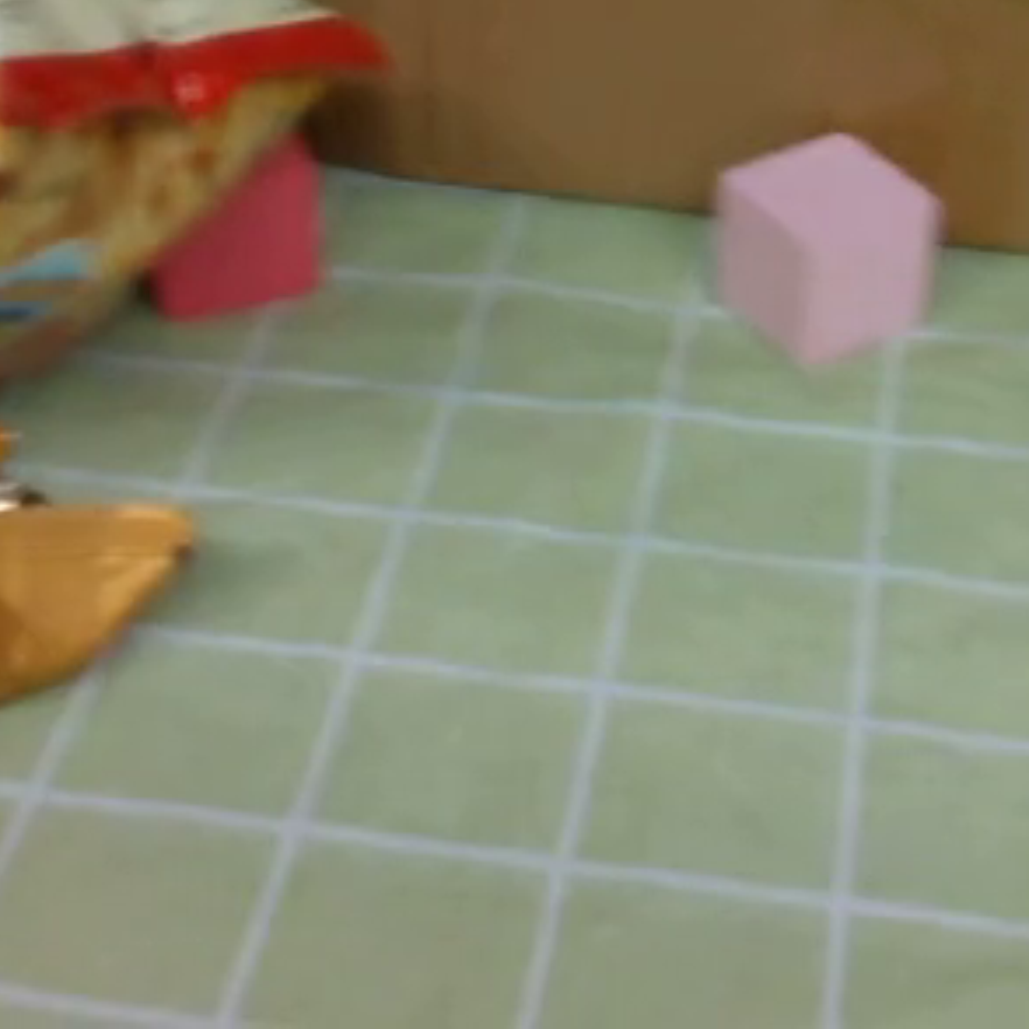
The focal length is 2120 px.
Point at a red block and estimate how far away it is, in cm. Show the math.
Pixel: (239, 236)
Opposite edges: (187, 320), (318, 197)
Size in pixels = √((318 - 187)² + (320 - 197)²) = 180 px
Physical size ≈ 4.2 cm
Distance = focal length × physical size / size in pixels = 2120 × 4.2 / 180 = 49.5 cm
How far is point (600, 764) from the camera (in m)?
0.39
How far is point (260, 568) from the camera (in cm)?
43.2
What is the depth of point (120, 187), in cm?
40.8
